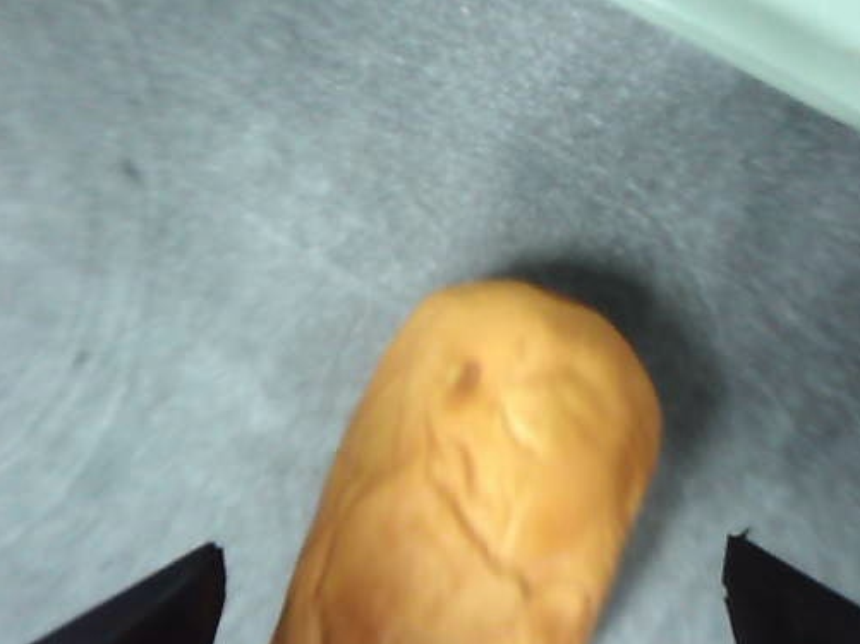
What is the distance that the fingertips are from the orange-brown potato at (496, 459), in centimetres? Around 2.5 centimetres.
